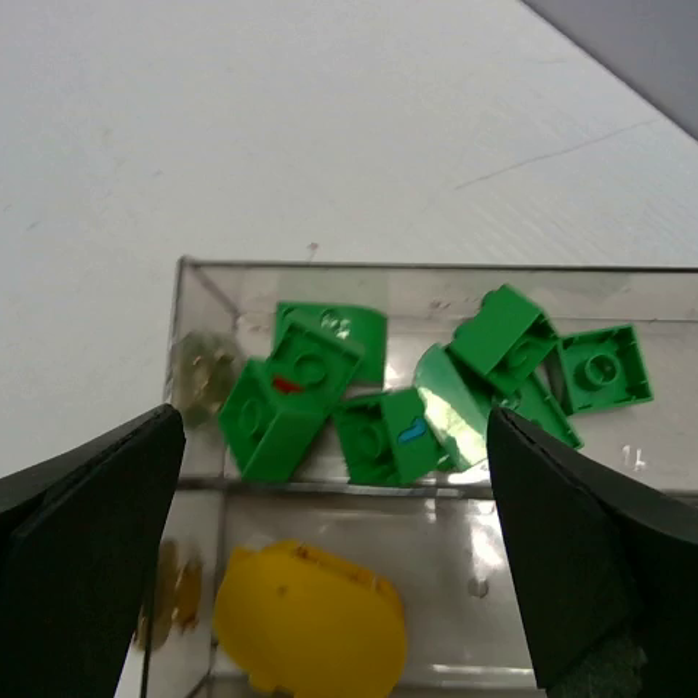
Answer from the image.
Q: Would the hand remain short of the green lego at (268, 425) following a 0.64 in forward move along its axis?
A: Yep
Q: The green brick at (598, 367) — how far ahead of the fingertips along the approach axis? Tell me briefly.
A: 2.4 in more.
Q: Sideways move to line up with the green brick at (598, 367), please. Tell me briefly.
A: For the green brick at (598, 367): 4.1 in to the right.
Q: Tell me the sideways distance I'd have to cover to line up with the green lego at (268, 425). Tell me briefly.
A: About 1.0 in to the left.
